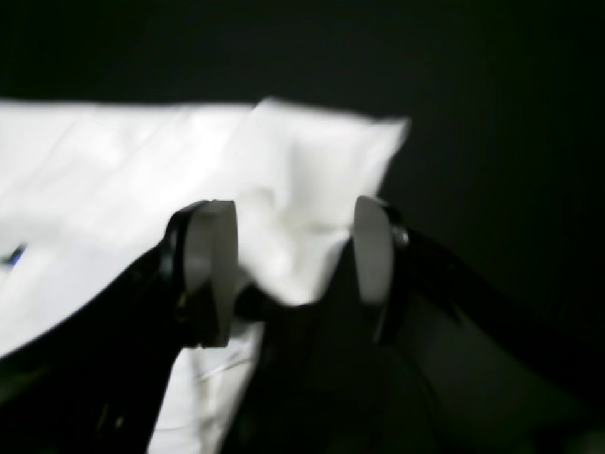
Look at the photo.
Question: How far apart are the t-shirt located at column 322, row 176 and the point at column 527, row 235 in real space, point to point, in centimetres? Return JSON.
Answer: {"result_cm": 16.5}

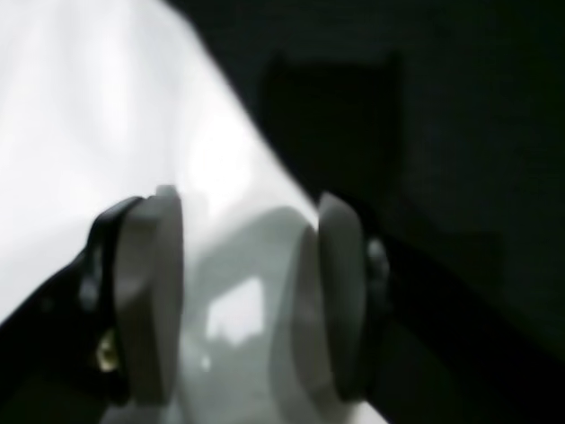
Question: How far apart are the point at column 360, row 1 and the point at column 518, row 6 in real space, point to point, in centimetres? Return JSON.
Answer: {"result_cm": 4.4}

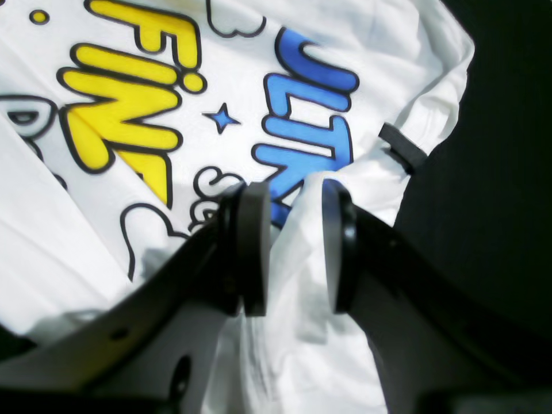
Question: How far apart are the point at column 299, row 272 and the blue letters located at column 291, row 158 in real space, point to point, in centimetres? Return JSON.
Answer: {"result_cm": 8.3}

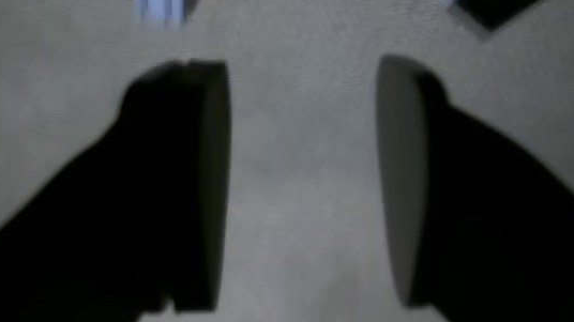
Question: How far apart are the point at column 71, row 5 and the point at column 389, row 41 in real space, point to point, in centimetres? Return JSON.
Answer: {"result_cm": 32.0}

